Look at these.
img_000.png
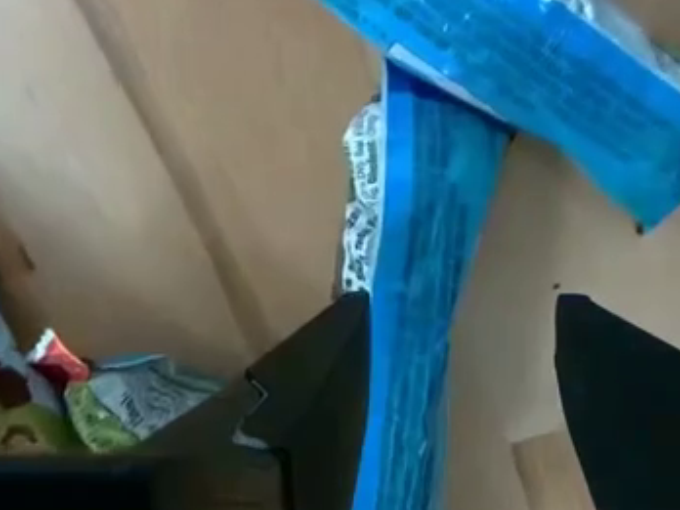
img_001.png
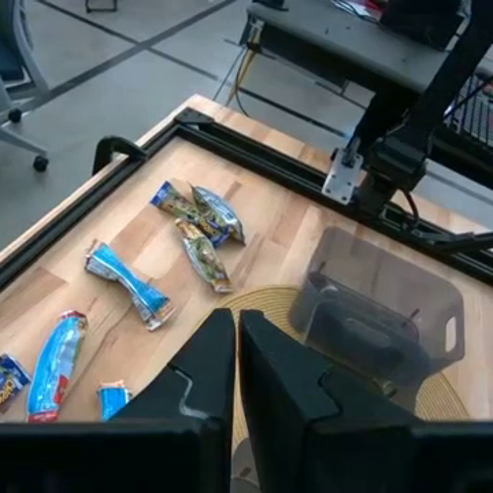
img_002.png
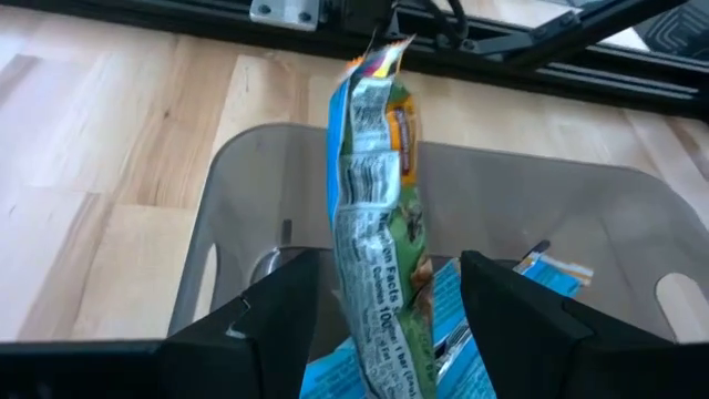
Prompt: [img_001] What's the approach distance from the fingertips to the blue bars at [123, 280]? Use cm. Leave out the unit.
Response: 38.3

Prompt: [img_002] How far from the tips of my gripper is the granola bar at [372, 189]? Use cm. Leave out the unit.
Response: 2.5

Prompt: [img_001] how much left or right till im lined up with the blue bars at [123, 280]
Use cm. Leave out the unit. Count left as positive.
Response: 9.6

